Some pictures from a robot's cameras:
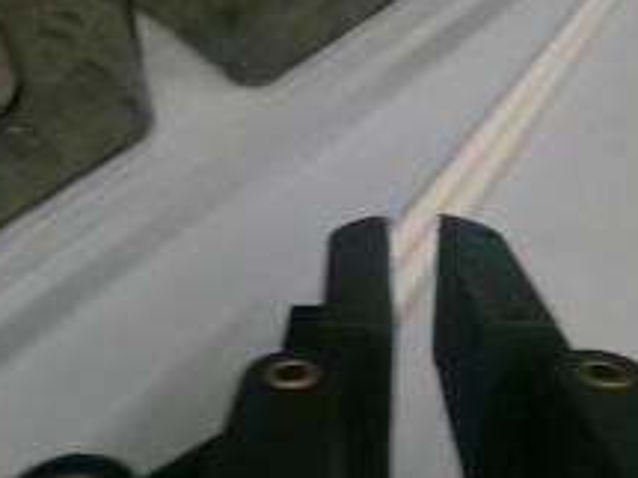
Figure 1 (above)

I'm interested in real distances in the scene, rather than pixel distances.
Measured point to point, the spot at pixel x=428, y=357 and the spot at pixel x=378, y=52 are 11.0 cm apart.
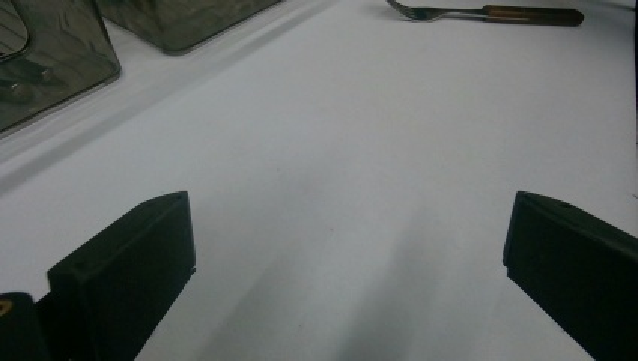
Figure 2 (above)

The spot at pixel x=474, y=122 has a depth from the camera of 20.4 cm.
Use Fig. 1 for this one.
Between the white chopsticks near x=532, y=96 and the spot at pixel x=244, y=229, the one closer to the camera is the spot at pixel x=244, y=229.
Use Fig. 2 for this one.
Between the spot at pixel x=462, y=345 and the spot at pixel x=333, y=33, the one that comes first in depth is the spot at pixel x=462, y=345.
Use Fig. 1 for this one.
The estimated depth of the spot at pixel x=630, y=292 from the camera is 16.9 cm.
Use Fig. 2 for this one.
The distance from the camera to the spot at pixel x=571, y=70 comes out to 25.8 cm.
